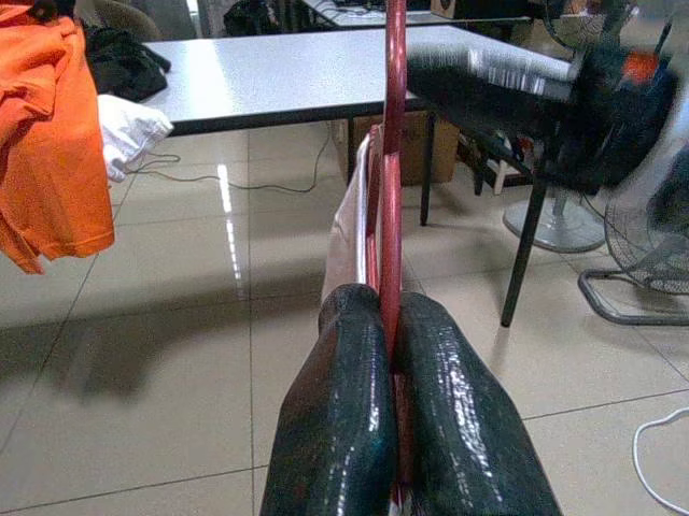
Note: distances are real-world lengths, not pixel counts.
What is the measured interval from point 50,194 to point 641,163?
0.684m

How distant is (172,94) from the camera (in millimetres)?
766

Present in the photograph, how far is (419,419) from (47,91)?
0.714m

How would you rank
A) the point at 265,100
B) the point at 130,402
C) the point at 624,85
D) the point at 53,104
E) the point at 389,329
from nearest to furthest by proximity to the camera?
the point at 389,329
the point at 624,85
the point at 53,104
the point at 265,100
the point at 130,402

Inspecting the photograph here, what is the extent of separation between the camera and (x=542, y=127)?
180 mm

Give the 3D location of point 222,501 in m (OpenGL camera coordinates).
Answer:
(-0.249, -0.481, -0.861)

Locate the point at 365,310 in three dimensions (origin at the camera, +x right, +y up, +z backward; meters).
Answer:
(0.003, -0.009, -0.079)

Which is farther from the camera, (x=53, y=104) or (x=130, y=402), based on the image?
(x=130, y=402)

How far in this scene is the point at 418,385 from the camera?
6.5cm

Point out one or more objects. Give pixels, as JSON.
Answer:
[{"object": "red bar", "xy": [394, 160]}]

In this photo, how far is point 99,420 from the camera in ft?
3.213

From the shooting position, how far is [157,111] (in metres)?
0.646

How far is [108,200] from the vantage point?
0.635 metres

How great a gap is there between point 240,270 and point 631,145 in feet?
4.313

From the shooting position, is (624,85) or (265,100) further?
(265,100)

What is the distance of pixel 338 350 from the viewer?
0.069 m

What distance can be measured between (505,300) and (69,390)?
119.9 cm

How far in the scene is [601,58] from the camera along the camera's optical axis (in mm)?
163
